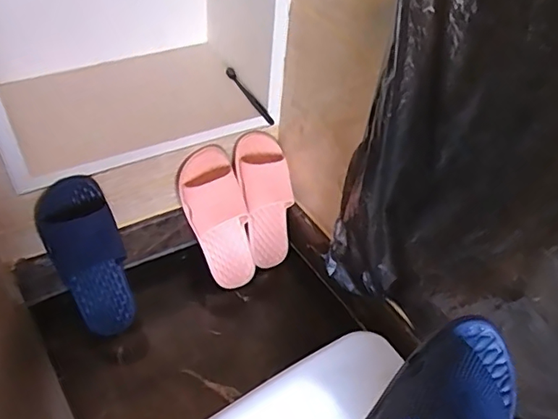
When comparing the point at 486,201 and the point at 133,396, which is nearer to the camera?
the point at 486,201

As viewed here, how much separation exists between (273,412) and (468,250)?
36.8 cm

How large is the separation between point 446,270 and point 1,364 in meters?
0.674

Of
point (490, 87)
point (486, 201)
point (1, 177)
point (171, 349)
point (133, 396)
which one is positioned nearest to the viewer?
point (490, 87)

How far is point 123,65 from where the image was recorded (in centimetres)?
97.5

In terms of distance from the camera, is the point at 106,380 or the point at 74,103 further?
the point at 74,103

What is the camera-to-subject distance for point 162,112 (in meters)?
1.047

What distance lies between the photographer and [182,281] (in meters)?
1.050

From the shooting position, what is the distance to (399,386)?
15.72 inches

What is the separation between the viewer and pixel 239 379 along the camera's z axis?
887 mm

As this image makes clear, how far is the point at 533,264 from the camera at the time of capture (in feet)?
1.706

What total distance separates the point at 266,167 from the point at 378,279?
28.6 centimetres

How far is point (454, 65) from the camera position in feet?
1.762

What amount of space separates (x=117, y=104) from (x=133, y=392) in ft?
1.721

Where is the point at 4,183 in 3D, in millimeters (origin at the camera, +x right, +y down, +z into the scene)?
(-387, -36, 755)

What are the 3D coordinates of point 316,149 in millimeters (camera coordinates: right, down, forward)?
(68, -108, 953)

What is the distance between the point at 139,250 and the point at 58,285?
0.149 metres

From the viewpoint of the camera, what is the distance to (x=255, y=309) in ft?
3.249

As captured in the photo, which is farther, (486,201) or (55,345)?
(55,345)

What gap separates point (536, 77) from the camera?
0.473 metres

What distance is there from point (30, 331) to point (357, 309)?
58.0 cm

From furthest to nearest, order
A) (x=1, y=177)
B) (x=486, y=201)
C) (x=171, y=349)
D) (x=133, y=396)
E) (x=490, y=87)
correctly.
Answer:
1. (x=171, y=349)
2. (x=133, y=396)
3. (x=1, y=177)
4. (x=486, y=201)
5. (x=490, y=87)

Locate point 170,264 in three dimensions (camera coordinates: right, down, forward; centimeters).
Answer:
(-21.3, 10.7, 104.1)
